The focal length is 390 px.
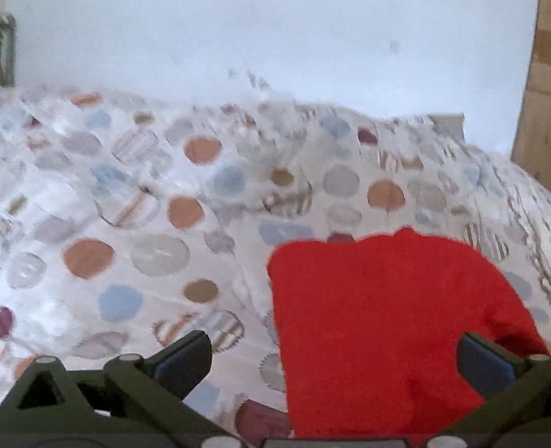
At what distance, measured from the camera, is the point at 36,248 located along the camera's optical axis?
397 millimetres

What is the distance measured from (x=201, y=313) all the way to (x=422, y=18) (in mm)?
1395

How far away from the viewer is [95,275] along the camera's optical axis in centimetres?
39.9

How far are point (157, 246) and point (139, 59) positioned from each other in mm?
1224

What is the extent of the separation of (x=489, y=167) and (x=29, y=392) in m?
0.793

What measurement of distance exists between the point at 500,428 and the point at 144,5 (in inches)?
64.07

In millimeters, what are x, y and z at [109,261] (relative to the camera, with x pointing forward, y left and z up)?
(420, 196, -41)

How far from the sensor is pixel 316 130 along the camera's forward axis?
65.8 centimetres

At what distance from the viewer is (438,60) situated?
1314 millimetres

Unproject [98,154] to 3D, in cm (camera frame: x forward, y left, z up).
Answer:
(58.1, 29.4, 11.5)

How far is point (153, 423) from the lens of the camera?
0.070 meters

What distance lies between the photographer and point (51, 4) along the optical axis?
126.4 cm

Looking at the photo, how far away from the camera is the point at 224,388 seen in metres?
0.283

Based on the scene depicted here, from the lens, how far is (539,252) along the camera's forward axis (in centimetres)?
49.3

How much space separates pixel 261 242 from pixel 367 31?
1165 millimetres

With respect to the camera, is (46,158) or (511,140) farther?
(511,140)

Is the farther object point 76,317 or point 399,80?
point 399,80

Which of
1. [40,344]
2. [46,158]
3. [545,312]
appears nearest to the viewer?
[40,344]

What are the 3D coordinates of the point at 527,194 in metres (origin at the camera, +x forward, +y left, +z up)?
(0.622, -0.478, 0.062)

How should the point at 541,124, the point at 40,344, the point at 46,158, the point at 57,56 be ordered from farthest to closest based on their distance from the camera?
the point at 57,56
the point at 541,124
the point at 46,158
the point at 40,344

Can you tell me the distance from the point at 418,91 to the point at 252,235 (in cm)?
118.4

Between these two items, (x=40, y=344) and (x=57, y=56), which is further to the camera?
(x=57, y=56)

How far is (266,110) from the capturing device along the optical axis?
0.837 meters
